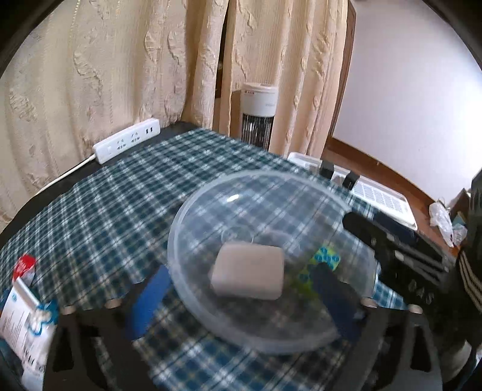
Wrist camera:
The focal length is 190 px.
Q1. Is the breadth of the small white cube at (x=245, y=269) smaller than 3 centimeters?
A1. no

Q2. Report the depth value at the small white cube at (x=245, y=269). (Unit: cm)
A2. 15.6 centimeters

